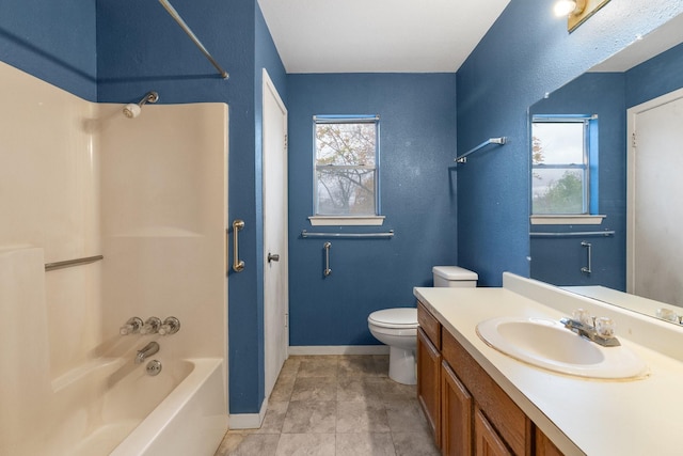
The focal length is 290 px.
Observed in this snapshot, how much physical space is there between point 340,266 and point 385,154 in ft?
3.43

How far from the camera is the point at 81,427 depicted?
138 cm

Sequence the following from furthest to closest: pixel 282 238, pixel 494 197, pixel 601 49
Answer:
pixel 282 238 → pixel 494 197 → pixel 601 49

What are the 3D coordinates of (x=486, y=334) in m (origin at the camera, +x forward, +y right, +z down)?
(1.02, 0.51, 0.38)

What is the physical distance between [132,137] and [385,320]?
1919mm

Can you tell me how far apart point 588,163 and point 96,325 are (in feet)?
8.27

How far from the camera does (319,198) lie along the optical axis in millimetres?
2564

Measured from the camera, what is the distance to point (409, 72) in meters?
2.47

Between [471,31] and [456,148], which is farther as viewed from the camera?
[456,148]

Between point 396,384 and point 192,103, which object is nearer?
point 192,103

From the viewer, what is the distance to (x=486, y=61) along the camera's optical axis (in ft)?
6.49

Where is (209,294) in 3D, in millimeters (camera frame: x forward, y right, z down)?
(1600, -733, 368)

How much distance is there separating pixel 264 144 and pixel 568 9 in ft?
5.22

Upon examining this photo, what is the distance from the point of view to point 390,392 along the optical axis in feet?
6.48

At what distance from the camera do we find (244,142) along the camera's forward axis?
5.32 ft

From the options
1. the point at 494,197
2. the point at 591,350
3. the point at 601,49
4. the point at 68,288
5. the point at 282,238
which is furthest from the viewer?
the point at 282,238

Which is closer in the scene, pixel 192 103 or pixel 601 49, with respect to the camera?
pixel 601 49

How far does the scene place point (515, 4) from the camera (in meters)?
1.62

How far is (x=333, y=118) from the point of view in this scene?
2.53 m

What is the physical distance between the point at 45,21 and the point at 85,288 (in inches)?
51.9

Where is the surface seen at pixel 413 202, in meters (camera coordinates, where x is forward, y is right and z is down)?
(2.49, 0.62, -0.22)

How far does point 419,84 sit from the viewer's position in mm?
2488

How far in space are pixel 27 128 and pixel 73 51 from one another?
1.76ft
